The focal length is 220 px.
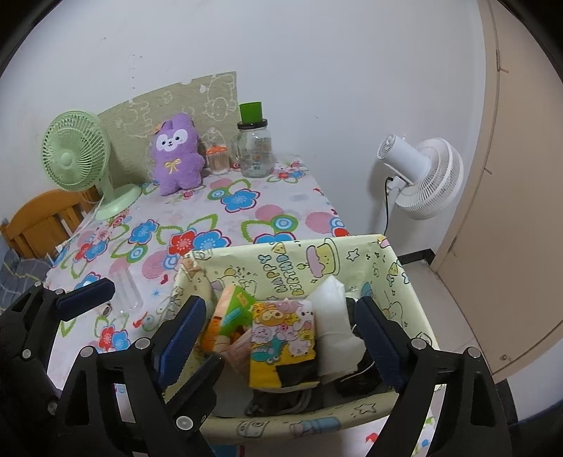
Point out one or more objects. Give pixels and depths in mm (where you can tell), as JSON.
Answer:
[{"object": "bench", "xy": [246, 211], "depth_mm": 415}, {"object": "yellow basket", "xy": [299, 274], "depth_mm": 213}, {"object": "glass jar", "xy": [255, 149]}, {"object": "green fan", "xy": [76, 155]}, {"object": "white pouch", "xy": [334, 316], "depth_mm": 162}, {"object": "purple plush toy", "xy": [176, 155], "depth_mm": 467}]

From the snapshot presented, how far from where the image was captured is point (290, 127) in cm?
58.6

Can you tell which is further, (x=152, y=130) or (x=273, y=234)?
(x=152, y=130)

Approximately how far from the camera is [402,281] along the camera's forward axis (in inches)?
6.22

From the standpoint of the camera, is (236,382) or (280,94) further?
(280,94)

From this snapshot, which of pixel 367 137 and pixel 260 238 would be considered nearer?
pixel 260 238

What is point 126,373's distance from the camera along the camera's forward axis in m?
0.051

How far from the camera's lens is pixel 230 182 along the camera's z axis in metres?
0.518

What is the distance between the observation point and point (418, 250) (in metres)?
1.107

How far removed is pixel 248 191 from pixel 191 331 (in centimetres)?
41.6

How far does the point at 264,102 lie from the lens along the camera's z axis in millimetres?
525

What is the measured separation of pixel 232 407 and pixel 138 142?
70.2cm

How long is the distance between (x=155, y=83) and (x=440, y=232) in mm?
1481

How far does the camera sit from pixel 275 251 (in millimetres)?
195

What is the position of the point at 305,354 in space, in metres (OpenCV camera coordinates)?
(0.019, 0.083, 0.143)

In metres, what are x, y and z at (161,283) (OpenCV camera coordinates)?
(-0.180, 0.065, 0.291)

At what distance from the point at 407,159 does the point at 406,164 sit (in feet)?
0.053

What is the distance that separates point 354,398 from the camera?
0.494 feet
